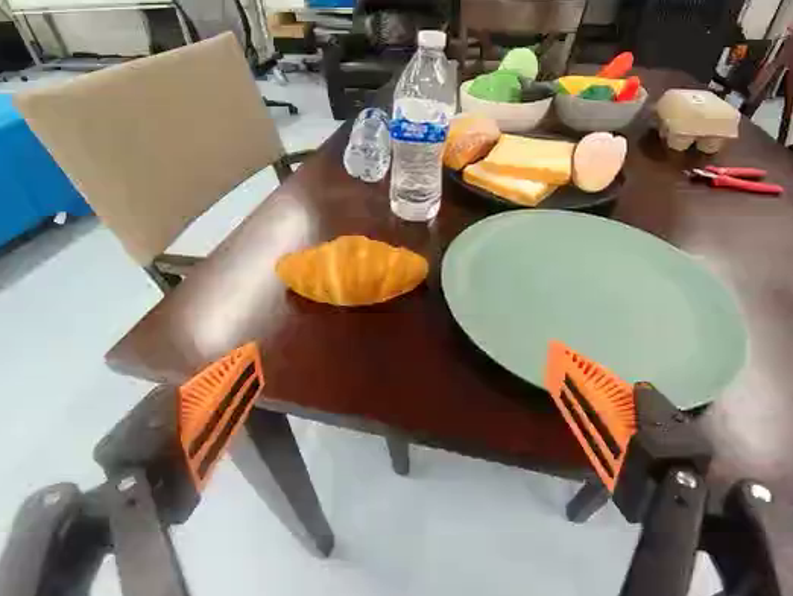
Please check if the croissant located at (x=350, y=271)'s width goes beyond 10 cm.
No
